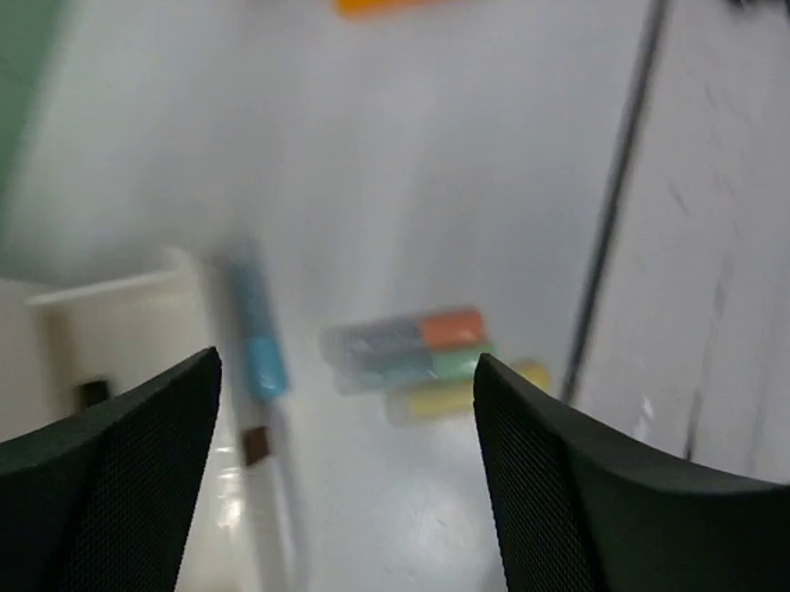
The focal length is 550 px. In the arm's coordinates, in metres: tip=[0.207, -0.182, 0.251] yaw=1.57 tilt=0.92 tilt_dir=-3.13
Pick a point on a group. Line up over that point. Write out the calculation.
Group: at (413, 351)
Spot straight below the gripper: (366, 337)
Offset right in the image ≈ 0.034 m
Offset up in the image ≈ -0.009 m
Image right, in the arm's axes = (cos(yaw), sin(yaw)) = (cos(1.57), sin(1.57)) = (0.001, 1.000)
Image up, in the arm's axes = (-sin(yaw), cos(yaw)) = (-1.000, 0.001)
Move = offset right · image right + offset up · image up = 0.034 · (0.001, 1.000) + (-0.009) · (-1.000, 0.001) = (0.009, 0.034) m
Goal = tip + move = (0.207, -0.182) + (0.009, 0.034) = (0.216, -0.148) m
Distance to move = √(0.009² + 0.034²) = 0.035 m
Lined up before moving (within 0.02 m)? 0.035 ≥ 0.02, so no
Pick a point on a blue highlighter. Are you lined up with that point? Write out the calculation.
Blue highlighter: at (257, 349)
Spot straight below the gripper: (366, 337)
Offset right in the image ≈ -0.075 m
Offset up in the image ≈ -0.008 m
Image right, in the arm's axes = (cos(yaw), sin(yaw)) = (cos(1.57), sin(1.57)) = (0.001, 1.000)
Image up, in the arm's axes = (-sin(yaw), cos(yaw)) = (-1.000, 0.001)
Move = offset right · image right + offset up · image up = -0.075 · (0.001, 1.000) + (-0.008) · (-1.000, 0.001) = (0.008, -0.075) m
Goal = tip + move = (0.207, -0.182) + (0.008, -0.075) = (0.215, -0.257) m
Distance to move = √(0.008² + (-0.075)²) = 0.075 m
Lined up (within 0.02 m)? 0.075 ≥ 0.02, so no
